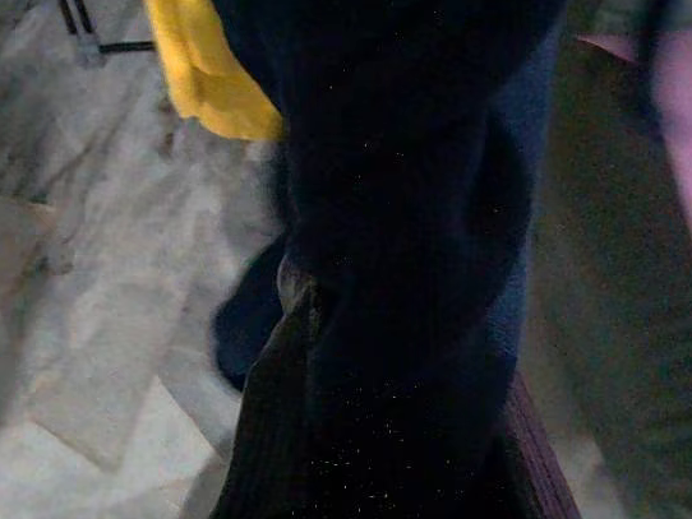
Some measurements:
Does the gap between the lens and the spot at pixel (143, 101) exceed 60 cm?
yes
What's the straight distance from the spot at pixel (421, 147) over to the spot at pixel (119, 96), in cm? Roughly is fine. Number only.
108
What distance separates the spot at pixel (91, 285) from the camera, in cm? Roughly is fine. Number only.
82
